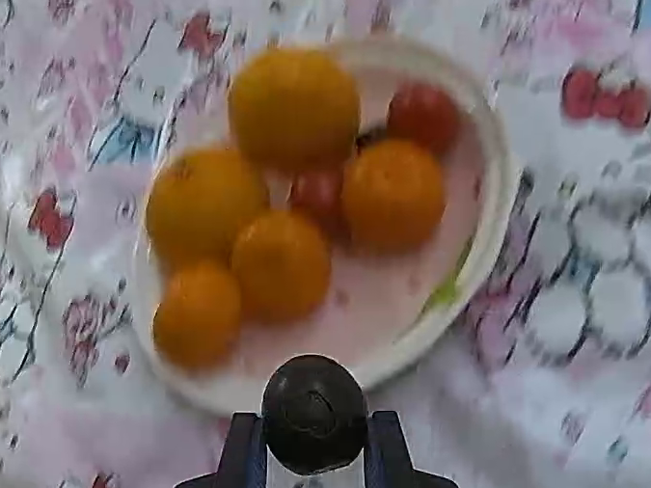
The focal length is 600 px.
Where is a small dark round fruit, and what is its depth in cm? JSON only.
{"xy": [314, 415], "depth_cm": 12.0}
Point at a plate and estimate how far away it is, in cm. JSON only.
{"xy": [426, 330], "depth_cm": 20.8}
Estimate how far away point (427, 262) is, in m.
0.245
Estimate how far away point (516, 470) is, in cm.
18.7
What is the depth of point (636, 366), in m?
0.181
